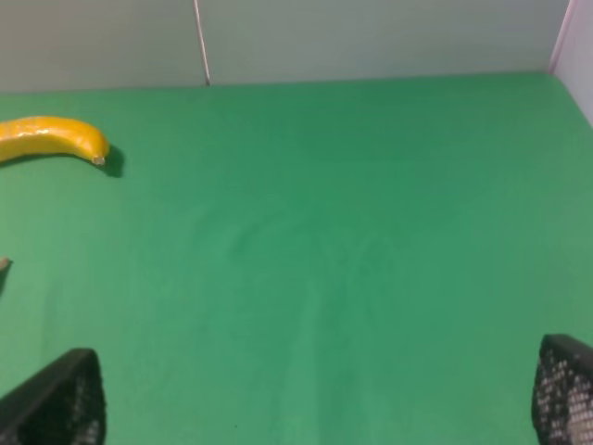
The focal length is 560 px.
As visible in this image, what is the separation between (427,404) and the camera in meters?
0.380

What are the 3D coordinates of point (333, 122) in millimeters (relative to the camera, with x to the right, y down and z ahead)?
(37, -108, 601)

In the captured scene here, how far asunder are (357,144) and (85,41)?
311 mm

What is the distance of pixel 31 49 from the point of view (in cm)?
61.6

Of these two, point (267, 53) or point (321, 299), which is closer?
point (321, 299)

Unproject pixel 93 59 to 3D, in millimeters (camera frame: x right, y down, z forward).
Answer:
(-226, -181, 627)

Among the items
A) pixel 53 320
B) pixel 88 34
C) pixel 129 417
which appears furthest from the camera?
pixel 88 34

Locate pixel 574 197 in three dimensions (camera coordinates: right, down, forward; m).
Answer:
(0.249, -0.025, 0.516)

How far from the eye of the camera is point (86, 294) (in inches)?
17.78

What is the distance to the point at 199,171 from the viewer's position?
55.1cm

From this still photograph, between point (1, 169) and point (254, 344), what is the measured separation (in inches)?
12.90

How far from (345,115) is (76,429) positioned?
541mm

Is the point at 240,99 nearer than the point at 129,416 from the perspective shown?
No

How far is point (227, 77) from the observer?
64.7 centimetres

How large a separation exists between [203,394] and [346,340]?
109mm

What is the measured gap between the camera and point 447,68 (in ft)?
2.133

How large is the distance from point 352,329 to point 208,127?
28.8 centimetres

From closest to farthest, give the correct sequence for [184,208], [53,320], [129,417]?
[129,417] < [53,320] < [184,208]

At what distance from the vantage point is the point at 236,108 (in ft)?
2.047

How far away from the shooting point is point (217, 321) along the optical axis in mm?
430

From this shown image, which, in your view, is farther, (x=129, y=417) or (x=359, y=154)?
(x=359, y=154)

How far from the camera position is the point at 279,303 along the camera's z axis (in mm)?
440

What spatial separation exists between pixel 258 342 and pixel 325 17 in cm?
36.1
